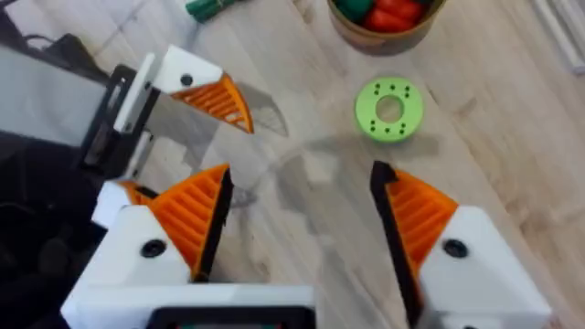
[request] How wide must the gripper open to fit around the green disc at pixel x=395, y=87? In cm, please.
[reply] 8.8
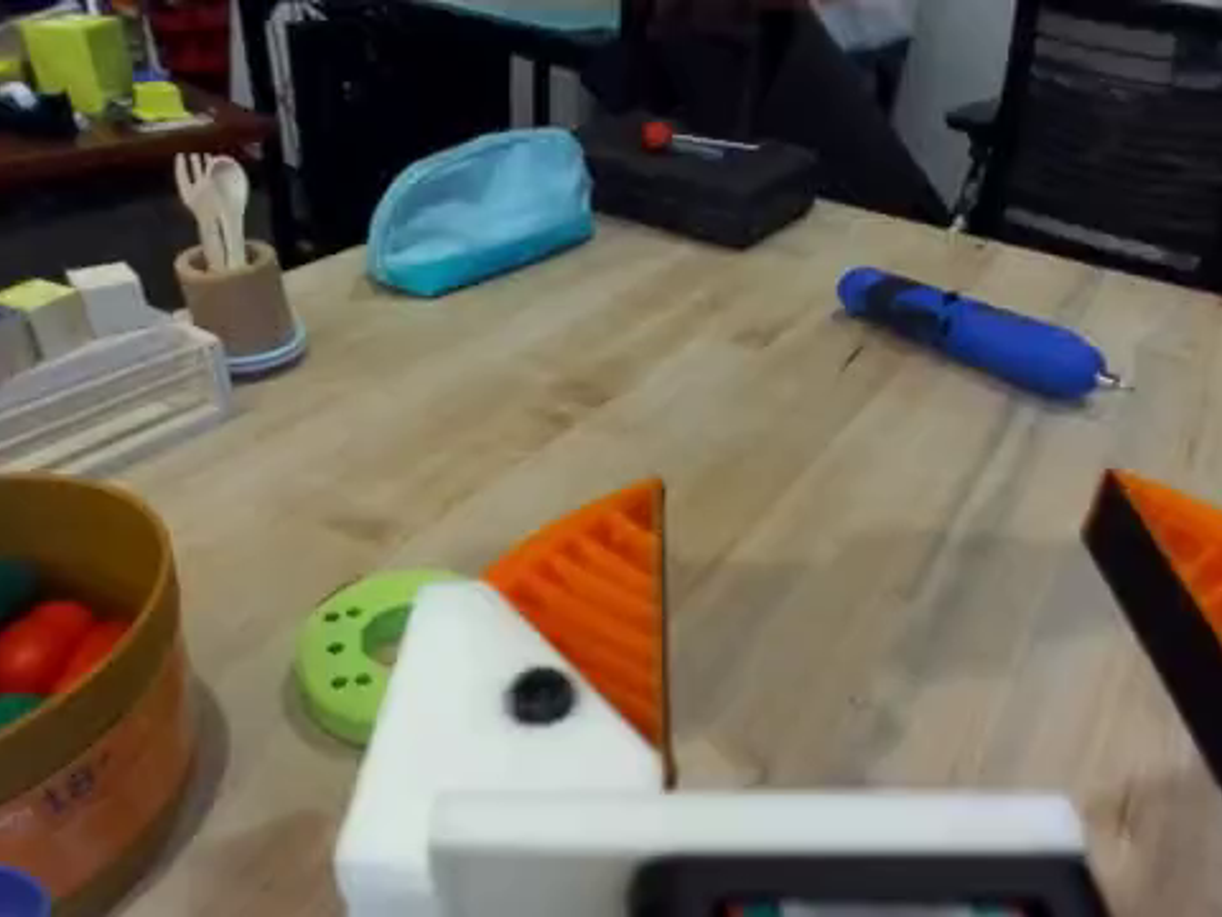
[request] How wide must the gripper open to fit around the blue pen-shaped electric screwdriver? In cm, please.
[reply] 4.3
